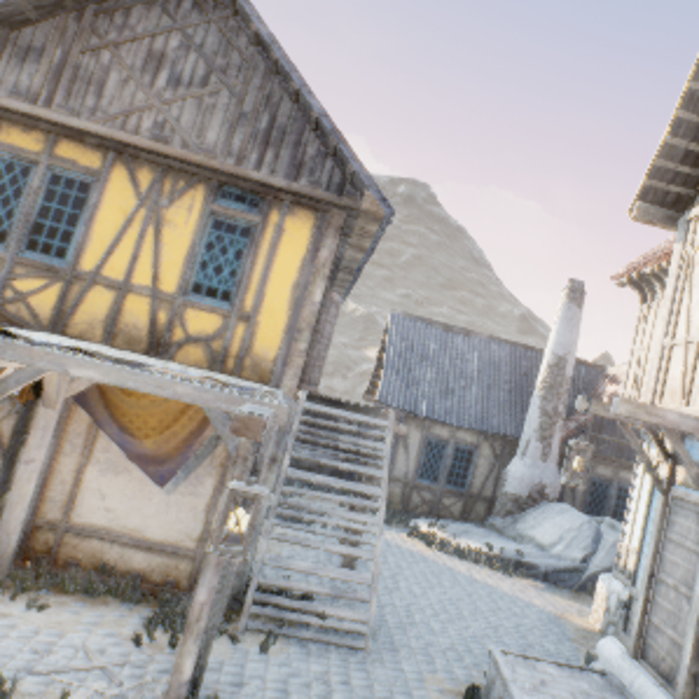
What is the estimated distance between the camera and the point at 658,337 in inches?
408

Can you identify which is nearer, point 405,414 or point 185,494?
point 185,494

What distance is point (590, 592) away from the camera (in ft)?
56.3

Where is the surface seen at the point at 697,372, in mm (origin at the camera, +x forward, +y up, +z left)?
(8740, -291, -4327)

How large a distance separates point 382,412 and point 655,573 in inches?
261

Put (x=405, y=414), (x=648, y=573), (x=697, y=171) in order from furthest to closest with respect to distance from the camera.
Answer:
(x=405, y=414)
(x=697, y=171)
(x=648, y=573)

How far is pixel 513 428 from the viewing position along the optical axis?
73.8 ft

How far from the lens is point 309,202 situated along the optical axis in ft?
37.1

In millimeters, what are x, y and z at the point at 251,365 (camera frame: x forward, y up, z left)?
(11236, -190, 1324)

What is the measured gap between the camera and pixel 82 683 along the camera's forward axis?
26.3ft

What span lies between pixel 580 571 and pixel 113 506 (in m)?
11.4

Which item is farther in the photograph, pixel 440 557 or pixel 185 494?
pixel 440 557

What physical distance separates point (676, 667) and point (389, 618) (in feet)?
17.3

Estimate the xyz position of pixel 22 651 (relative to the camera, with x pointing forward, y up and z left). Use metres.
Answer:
(8.66, -3.03, 3.24)

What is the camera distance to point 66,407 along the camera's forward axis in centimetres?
1110

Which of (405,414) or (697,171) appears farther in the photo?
(405,414)

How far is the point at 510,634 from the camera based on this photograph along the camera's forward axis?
12796 millimetres

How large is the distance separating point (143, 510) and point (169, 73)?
615 cm

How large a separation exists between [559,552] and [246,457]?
45.3ft

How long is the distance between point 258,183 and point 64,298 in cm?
305

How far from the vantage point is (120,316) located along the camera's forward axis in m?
11.2

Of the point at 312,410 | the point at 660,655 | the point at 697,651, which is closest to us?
the point at 697,651

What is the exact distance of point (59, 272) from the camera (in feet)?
36.5
